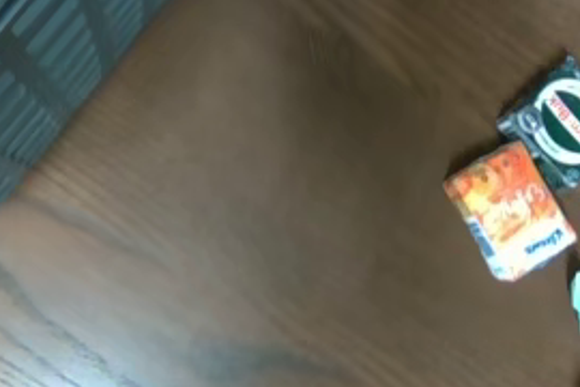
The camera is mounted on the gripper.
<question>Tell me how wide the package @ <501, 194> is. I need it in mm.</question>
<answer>My estimate is 54 millimeters.</answer>
